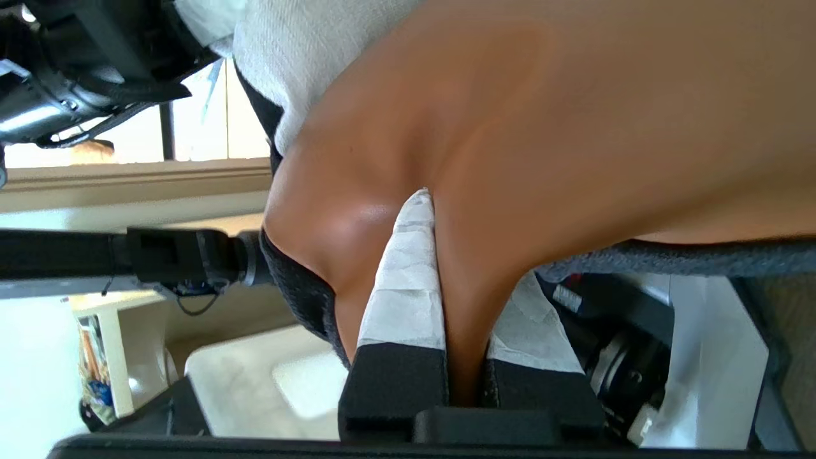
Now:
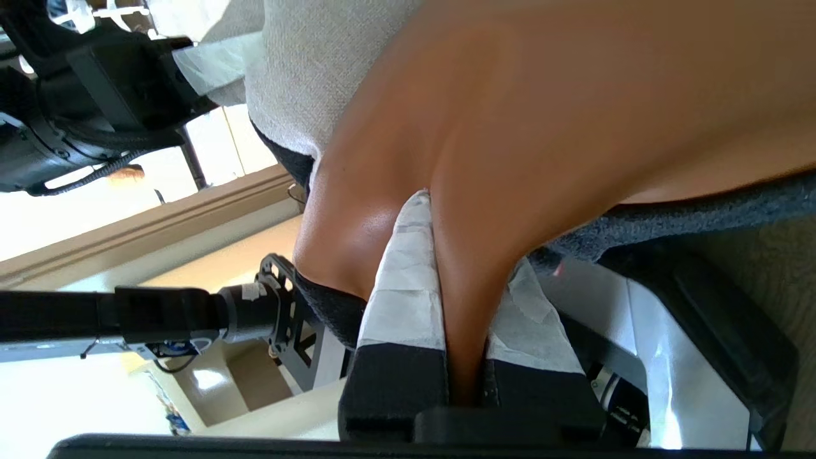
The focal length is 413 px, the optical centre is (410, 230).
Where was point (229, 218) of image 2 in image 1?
[216, 192]
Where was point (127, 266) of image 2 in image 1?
[98, 211]
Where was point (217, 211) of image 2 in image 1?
[208, 181]
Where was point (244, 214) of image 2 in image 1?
[232, 192]
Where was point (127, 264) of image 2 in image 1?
[99, 208]
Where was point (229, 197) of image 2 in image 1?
[223, 171]
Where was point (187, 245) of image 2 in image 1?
[166, 206]
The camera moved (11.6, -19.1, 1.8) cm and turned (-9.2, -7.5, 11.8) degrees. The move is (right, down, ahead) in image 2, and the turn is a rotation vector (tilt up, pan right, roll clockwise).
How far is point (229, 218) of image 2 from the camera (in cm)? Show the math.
Same point in image 1: (216, 192)
Lens distortion: small
Without the rotation = (216, 192) rotated by (9.2, 7.5, -11.8) degrees = (265, 162)
Shift in y = 162 - 218 = -56 px
Pixels from centre = 162 - 230 = -68 px
Depth = (focal length × move down - pixels from centre × move ahead) / shift = (413 × (-19.1) - (-68) × 1.8) / (-56) = (-7888.3 - (-122.4)) / (-56) = -7765.9 / (-56) = 138.7 cm
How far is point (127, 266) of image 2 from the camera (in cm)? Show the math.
Same point in image 1: (98, 211)
Lens distortion: small
Without the rotation = (98, 211) rotated by (9.2, 7.5, -11.8) degrees = (169, 203)
Shift in y = 203 - 266 = -63 px
Pixels from centre = 203 - 230 = -27 px
Depth = (focal length × move down - pixels from centre × move ahead) / shift = (413 × (-19.1) - (-27) × 1.8) / (-63) = (-7888.3 - (-48.6)) / (-63) = -7839.7 / (-63) = 124.4 cm
